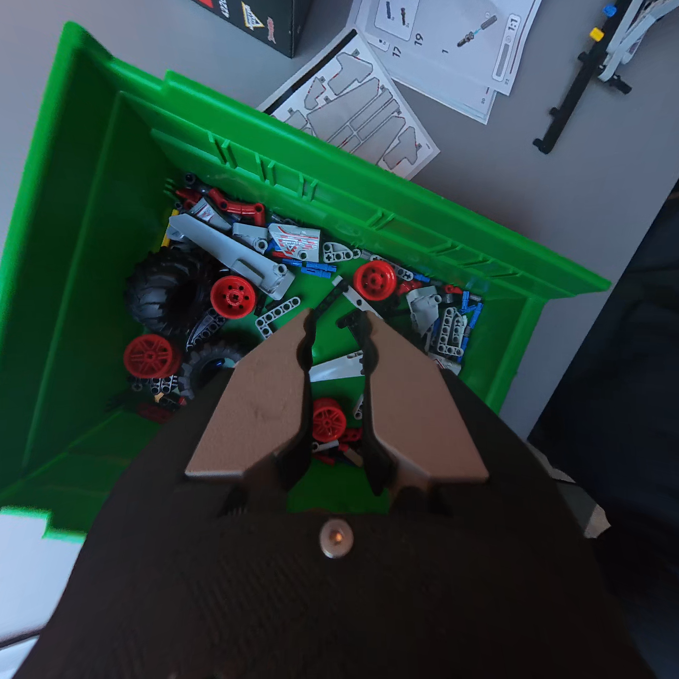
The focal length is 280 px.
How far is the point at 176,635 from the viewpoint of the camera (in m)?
0.04

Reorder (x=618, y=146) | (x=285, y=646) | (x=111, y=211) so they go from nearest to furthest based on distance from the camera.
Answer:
(x=285, y=646) → (x=111, y=211) → (x=618, y=146)

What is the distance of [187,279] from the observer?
0.594 ft

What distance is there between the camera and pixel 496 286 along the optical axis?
8.52 inches

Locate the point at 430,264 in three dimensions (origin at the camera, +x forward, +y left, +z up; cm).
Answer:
(21.7, -7.0, 5.7)

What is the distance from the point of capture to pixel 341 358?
0.765 ft

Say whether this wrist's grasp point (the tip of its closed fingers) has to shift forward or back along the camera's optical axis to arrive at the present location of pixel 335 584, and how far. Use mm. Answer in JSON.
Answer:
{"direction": "back", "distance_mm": 108}

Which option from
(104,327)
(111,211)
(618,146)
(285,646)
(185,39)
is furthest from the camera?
(618,146)

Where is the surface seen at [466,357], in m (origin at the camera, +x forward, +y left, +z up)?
(0.261, -0.117, -0.016)

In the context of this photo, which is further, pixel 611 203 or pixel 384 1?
pixel 611 203

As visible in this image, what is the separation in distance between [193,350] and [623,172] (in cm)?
41.1

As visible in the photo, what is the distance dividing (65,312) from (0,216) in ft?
0.40

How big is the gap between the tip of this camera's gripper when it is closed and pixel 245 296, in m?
0.10

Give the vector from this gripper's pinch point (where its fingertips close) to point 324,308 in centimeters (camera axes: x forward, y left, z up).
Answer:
(7.4, 1.2, 1.0)

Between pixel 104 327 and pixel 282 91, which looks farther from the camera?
pixel 282 91

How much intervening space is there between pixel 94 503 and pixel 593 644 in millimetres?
201

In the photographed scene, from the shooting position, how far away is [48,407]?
0.15 metres

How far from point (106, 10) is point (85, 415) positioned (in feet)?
0.85

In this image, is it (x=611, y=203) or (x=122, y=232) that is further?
(x=611, y=203)

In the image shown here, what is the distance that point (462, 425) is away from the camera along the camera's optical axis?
75 millimetres

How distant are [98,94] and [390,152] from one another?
185 millimetres

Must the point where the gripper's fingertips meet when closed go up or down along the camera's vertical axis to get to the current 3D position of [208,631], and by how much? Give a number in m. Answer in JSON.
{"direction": "down", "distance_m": 0.056}

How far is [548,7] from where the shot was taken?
0.23 metres

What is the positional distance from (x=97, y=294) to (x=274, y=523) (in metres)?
0.17

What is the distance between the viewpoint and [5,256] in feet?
0.36

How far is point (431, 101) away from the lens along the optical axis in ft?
0.75

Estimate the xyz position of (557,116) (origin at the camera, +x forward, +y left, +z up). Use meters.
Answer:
(0.241, -0.184, 0.189)
